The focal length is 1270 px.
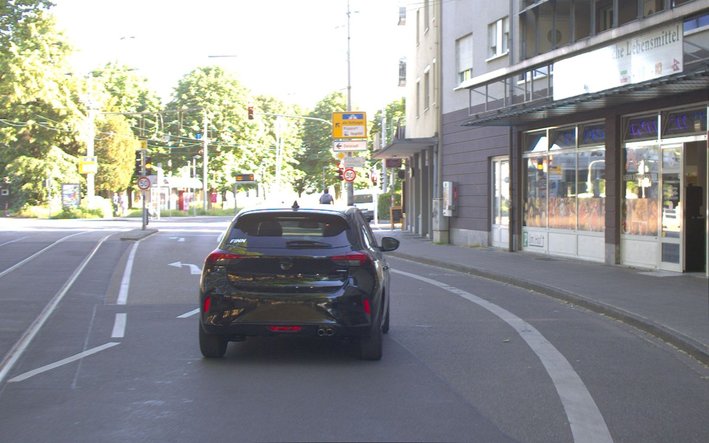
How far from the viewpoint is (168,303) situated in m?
18.3

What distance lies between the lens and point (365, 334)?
35.2 ft

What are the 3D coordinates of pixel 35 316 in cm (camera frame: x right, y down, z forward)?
(-409, 127, 1631)

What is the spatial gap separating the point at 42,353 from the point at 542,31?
21421mm

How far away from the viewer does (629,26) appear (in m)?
25.3

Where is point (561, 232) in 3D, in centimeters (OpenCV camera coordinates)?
(489, 35, 2954)

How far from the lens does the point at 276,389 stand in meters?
10.2

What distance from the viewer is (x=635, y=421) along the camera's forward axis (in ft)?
29.4

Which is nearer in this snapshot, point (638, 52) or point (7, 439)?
point (7, 439)

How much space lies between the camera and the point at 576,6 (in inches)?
1242

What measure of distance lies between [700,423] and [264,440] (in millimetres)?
3171

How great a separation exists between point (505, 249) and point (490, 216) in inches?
69.7

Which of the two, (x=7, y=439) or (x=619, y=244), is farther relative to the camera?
(x=619, y=244)

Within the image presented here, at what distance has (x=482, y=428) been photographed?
8529 mm

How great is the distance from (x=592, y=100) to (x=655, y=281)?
3.62 meters

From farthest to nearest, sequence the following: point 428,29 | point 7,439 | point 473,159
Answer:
point 428,29 > point 473,159 > point 7,439

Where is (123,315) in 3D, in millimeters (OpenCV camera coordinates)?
(-2970, 1269, 16399)

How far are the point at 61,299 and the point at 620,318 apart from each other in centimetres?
822

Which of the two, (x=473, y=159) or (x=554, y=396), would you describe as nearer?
(x=554, y=396)

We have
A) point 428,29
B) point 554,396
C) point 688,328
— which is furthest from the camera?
point 428,29

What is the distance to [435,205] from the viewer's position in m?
46.2

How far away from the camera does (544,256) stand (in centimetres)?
2977

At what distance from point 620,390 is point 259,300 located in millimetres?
3141
